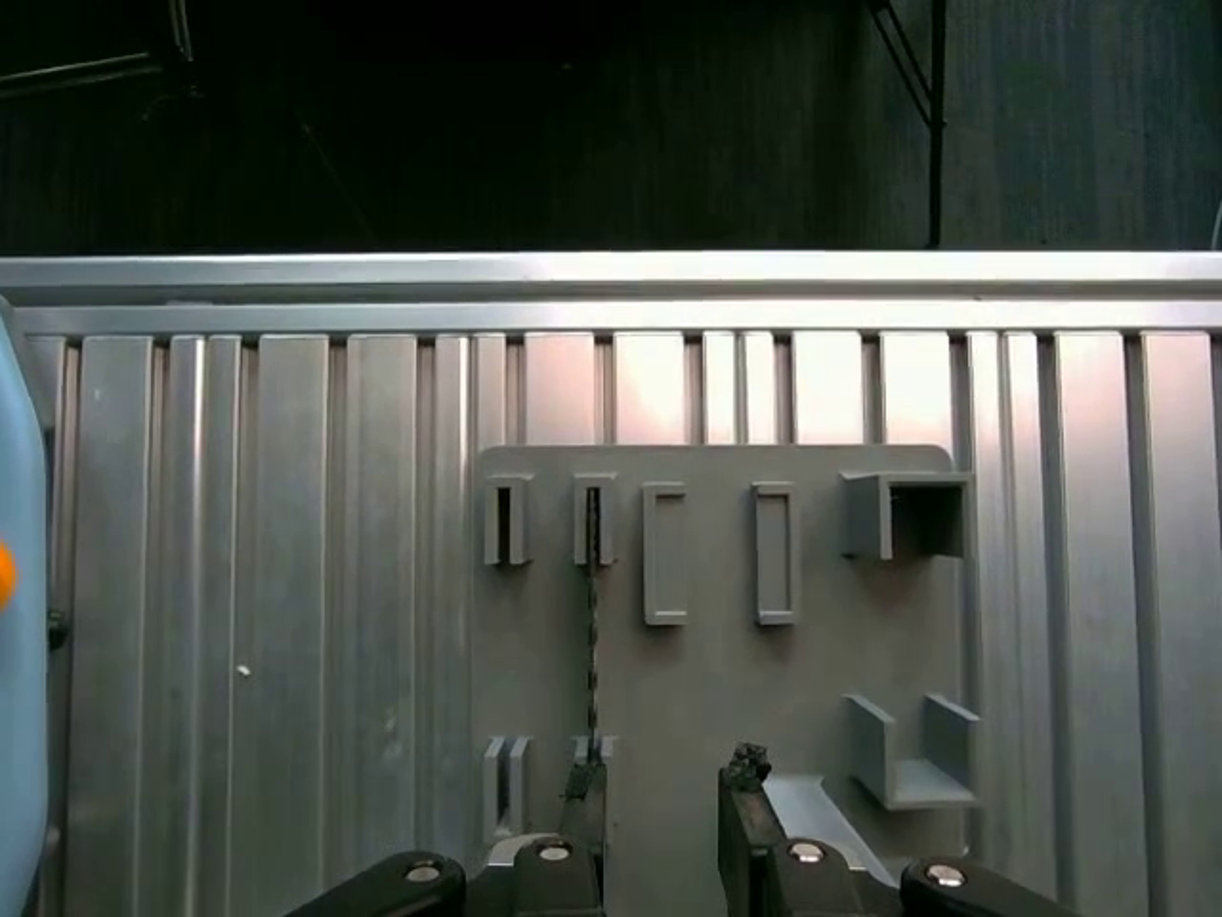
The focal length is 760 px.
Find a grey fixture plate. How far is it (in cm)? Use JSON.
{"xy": [871, 629], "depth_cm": 32.5}
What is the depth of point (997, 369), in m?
0.339
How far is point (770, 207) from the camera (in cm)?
116.6
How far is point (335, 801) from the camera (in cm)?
32.6
